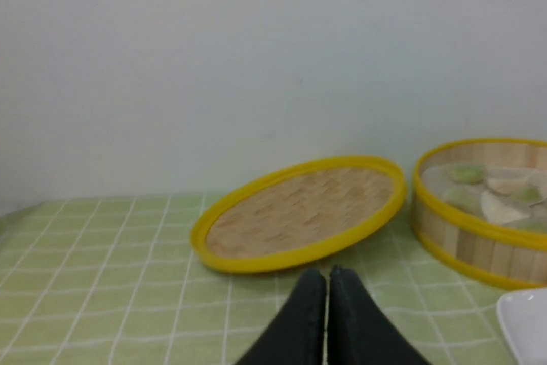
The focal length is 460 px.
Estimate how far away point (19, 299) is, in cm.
46.1
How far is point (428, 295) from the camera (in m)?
0.46
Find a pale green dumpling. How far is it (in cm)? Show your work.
Position in the image: (464, 173)
Opposite edges: (446, 173), (484, 173)
Apparent span = 484 − 446 = 38 px
Physical span ≈ 5.1 cm
Distance from the camera = focal length × physical span ÷ apparent span = 460 × 5.1 ÷ 38 = 61.7 cm
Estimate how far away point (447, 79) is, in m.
0.61
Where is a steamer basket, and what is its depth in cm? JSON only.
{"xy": [513, 259], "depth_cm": 44.1}
